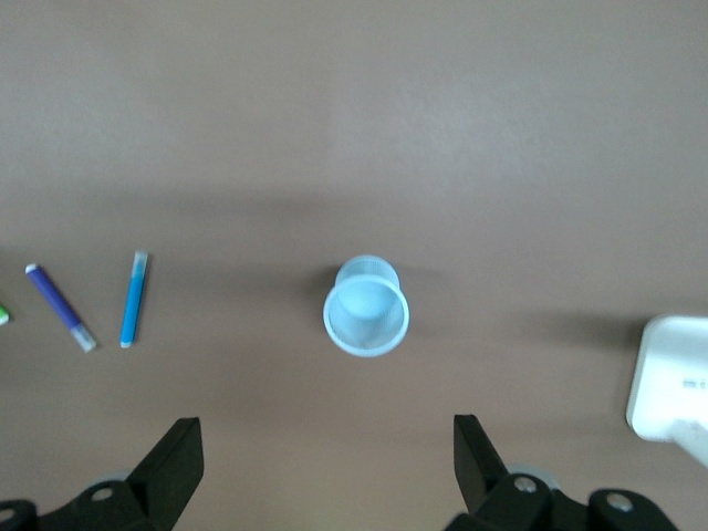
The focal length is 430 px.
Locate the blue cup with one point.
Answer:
[366,308]

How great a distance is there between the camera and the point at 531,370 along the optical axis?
56.1cm

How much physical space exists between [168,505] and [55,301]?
55.8cm

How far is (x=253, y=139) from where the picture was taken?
51.0 cm

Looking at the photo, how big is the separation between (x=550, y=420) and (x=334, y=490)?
32.1 centimetres

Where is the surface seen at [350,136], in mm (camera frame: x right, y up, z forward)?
(-8, 154, 503)

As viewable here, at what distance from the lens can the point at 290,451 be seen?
2.002 ft

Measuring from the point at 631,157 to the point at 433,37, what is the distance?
0.267 m

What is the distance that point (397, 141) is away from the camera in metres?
0.501

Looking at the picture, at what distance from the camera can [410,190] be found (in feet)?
1.686

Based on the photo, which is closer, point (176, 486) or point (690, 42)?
point (176, 486)

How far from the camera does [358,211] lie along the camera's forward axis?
52.3cm

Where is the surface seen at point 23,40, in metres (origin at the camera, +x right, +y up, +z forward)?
(-0.389, 0.265, 0.497)

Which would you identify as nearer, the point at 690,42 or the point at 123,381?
the point at 690,42

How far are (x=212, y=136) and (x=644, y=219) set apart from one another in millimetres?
526

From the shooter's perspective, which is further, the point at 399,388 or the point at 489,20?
the point at 399,388

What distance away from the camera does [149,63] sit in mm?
495

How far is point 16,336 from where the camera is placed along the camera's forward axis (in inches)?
23.22
